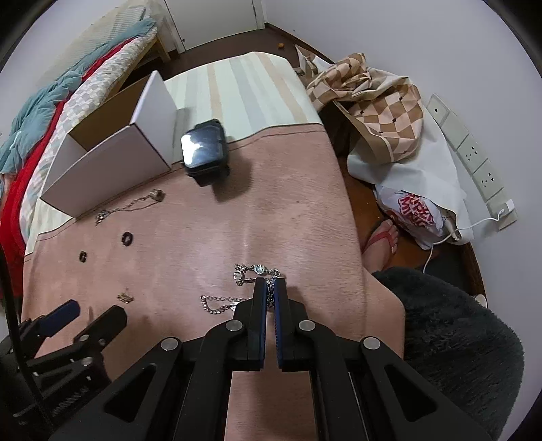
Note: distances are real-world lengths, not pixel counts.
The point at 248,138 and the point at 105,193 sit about 177 mm from each other.
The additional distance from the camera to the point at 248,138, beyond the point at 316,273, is 52 mm.
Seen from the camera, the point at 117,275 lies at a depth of 161 mm.
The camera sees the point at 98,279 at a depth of 163 mm.
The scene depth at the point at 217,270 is 152 mm.
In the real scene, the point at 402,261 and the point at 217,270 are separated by 586 mm, point to point.
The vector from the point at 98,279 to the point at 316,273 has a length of 217 mm.
